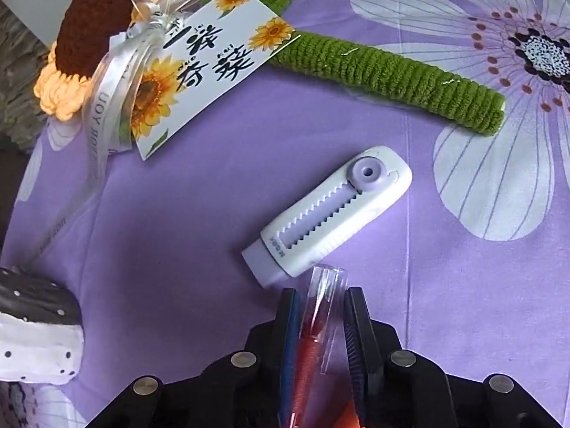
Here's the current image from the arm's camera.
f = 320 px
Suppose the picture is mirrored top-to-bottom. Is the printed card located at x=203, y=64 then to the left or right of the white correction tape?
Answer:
left
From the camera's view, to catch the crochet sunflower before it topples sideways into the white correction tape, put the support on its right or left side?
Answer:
right
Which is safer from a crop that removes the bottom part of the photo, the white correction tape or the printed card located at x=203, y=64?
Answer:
the printed card
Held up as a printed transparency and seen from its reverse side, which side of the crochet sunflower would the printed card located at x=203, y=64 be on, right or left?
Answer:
left
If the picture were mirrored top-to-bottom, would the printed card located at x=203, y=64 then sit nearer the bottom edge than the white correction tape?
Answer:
yes
